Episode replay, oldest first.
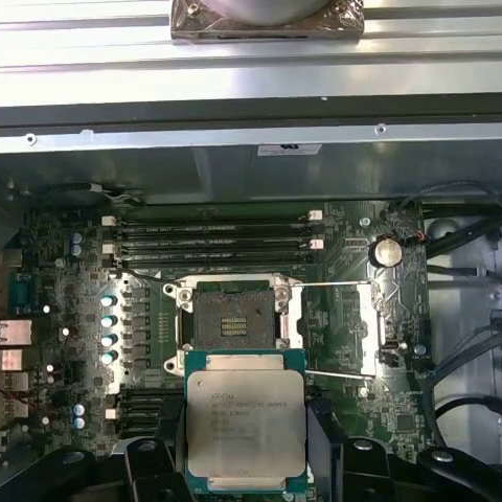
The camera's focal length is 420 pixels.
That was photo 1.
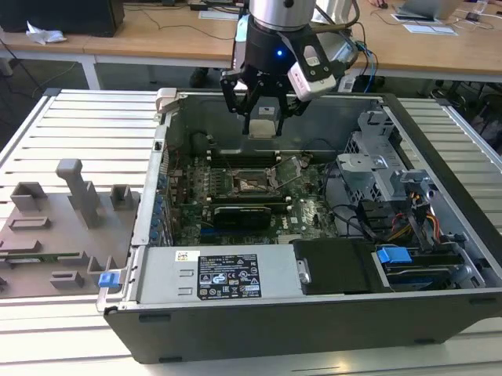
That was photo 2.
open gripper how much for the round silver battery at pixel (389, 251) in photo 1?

2.2 centimeters

